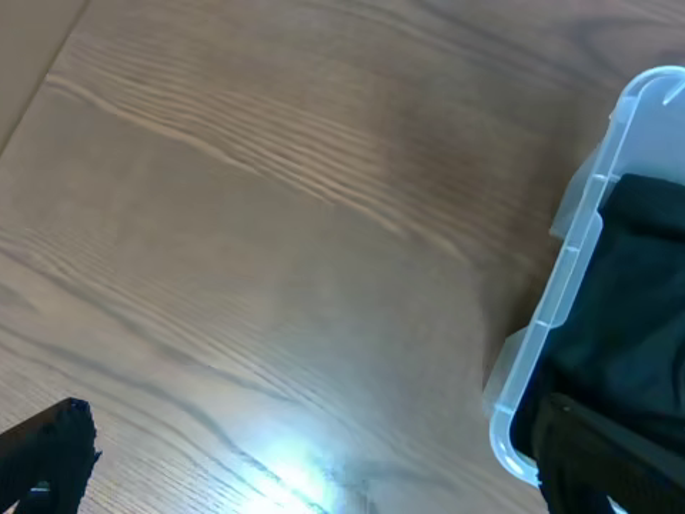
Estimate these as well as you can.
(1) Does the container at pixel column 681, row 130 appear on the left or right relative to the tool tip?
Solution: right
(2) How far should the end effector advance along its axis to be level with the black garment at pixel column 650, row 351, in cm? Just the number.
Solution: 20.3
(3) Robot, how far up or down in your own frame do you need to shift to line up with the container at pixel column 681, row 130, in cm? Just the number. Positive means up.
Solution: 0.8
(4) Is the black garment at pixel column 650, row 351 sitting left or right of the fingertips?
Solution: right
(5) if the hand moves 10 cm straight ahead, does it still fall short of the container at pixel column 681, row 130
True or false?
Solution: True
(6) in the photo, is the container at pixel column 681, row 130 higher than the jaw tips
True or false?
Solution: True
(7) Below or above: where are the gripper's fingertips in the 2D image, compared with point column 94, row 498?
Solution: Above
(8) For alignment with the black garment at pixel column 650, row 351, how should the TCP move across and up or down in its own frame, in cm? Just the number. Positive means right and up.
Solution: 25.6, -13.9
